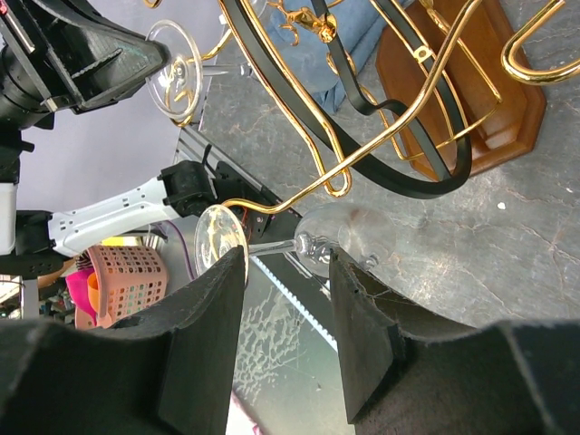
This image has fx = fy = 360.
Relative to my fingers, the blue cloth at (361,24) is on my right.
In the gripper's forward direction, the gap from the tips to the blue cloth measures 0.385 m.
